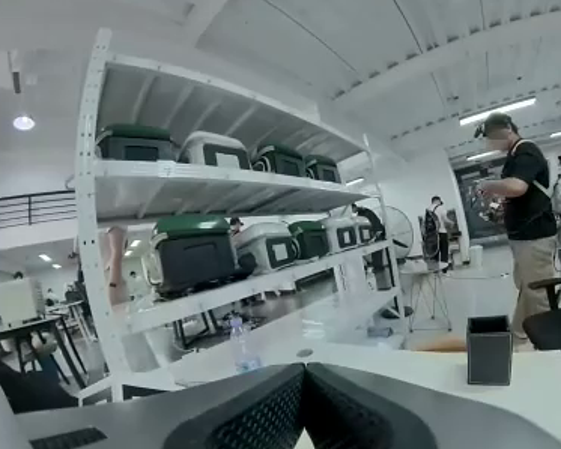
Estimate the distance between the camera and the point at x=480, y=281. (in metres)
Answer:
The distance from the camera to the point at x=480, y=281 is 2.5 metres.
What's the z-distance of the point at x=406, y=141 from the camera? (in metres)
Answer:
The z-distance from the camera to the point at x=406, y=141 is 3.7 metres.
depth from camera for the point at x=406, y=78
(in metres)
Answer:
Relative to the camera, the point at x=406, y=78 sits at a depth of 2.0 metres.
Depth estimate for the point at x=339, y=180, please. (in metres)
Answer:
Seen from the camera, the point at x=339, y=180 lies at a depth of 1.5 metres.
